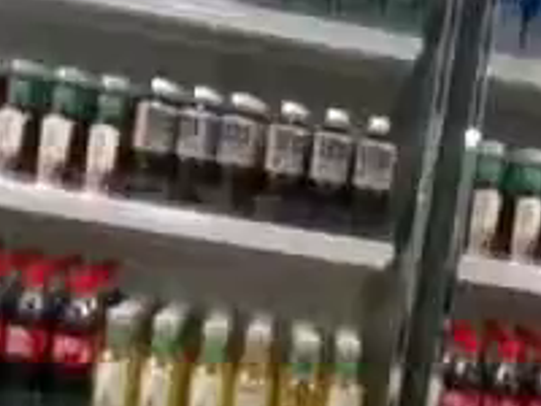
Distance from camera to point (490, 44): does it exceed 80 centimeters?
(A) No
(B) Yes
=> B
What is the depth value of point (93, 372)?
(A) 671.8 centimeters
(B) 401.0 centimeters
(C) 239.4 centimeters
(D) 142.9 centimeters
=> D
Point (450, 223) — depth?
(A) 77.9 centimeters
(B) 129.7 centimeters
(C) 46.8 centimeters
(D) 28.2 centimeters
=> B
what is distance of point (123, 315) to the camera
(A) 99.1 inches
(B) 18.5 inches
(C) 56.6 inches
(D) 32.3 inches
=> C
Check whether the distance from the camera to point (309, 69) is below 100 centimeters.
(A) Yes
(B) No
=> B
